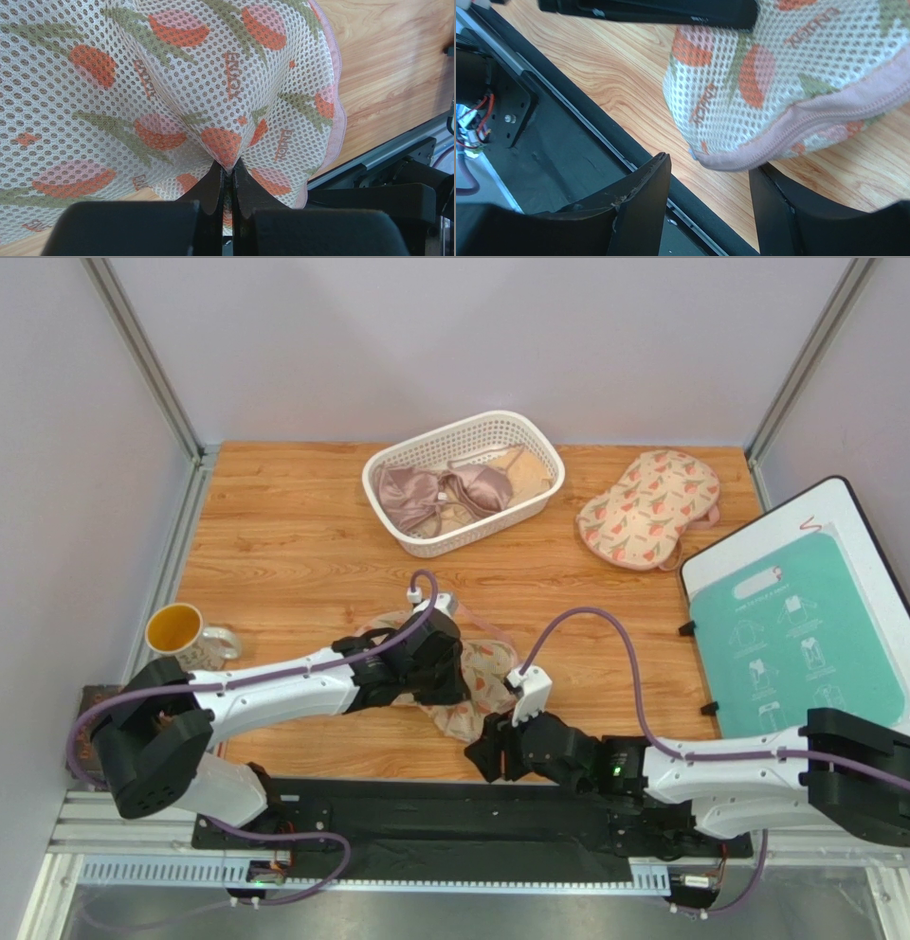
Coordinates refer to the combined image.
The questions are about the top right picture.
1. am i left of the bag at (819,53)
yes
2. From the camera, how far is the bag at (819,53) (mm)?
95 mm
